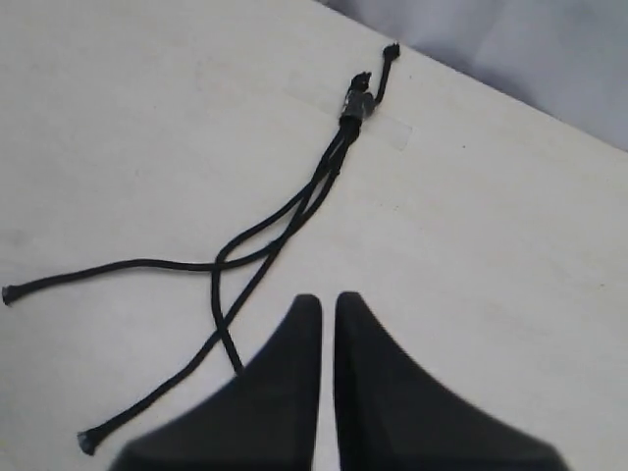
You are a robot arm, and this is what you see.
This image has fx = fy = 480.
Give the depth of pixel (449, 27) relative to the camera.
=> 52.7 cm
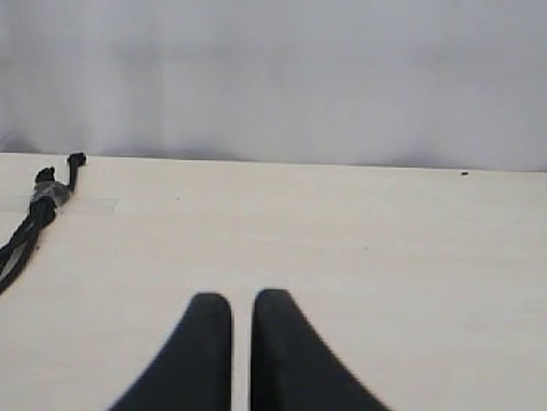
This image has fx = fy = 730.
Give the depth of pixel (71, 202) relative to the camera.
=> 65.9 cm
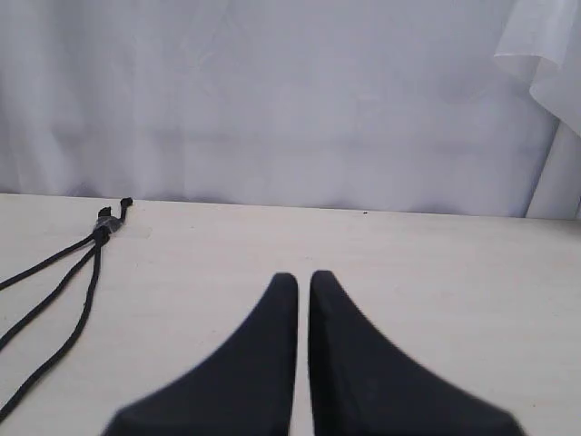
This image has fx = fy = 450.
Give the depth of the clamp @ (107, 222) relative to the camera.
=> 62.8 cm
